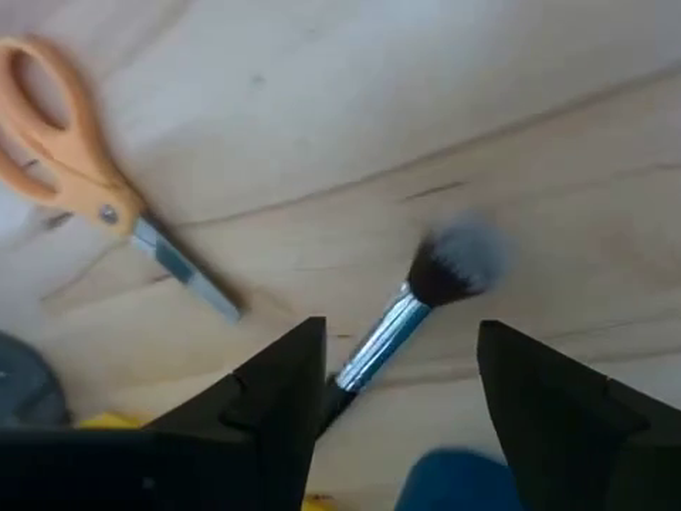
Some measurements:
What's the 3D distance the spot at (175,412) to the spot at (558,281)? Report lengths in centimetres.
Measured point to point, the spot at (175,412) and the spot at (558,281) are 10 cm apart.
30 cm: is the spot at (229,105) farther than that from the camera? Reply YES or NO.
NO.
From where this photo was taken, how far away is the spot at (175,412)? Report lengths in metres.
The distance between the lens and the spot at (175,412) is 0.06 m.
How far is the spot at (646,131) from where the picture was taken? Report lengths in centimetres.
From the viewpoint of this photo, the spot at (646,131) is 10 cm away.
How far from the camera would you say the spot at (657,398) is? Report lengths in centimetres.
In this image, the depth of the spot at (657,398) is roughly 13 cm.
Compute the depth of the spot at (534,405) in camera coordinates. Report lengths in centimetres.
The spot at (534,405) appears at a camera distance of 8 cm.
